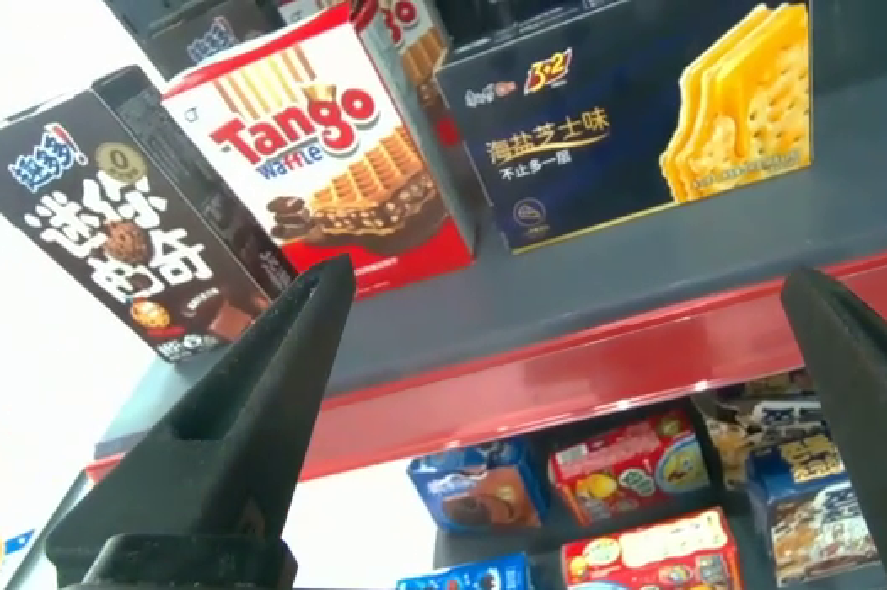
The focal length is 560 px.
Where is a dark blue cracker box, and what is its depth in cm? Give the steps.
Position in the image: (631, 101)
Edges: (467, 148), (808, 50)
Apparent size = sqrt((808 - 467)^2 + (148 - 50)^2) = 355 px
Physical size ≈ 15.6 cm
Depth = focal length * physical size / apparent size = 560 * 15.6 / 355 = 24.6 cm
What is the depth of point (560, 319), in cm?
25.5
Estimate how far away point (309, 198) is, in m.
0.277
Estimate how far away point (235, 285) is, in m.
0.309
